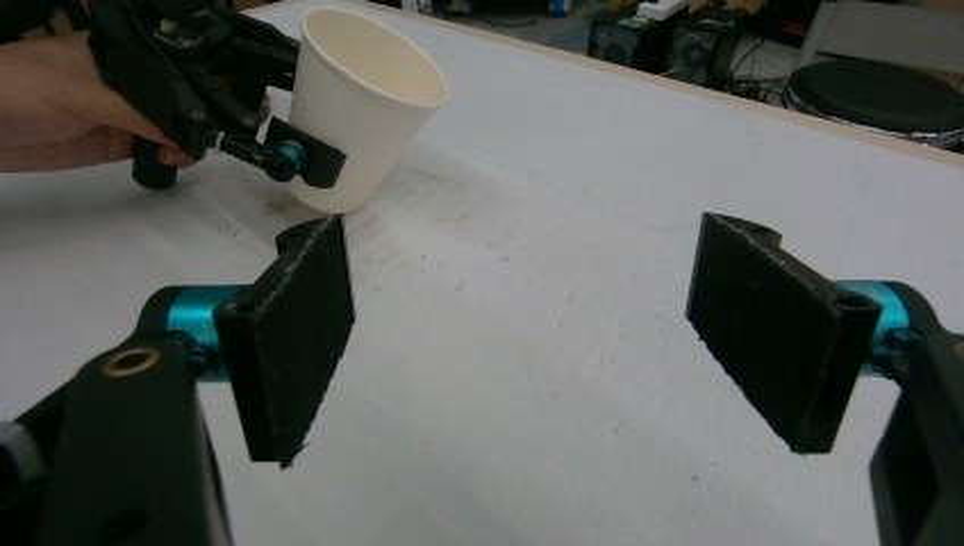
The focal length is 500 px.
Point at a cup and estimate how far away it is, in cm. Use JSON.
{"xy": [364, 101], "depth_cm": 23.8}
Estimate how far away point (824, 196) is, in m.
0.32
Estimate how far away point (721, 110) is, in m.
0.41
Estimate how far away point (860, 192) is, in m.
0.32
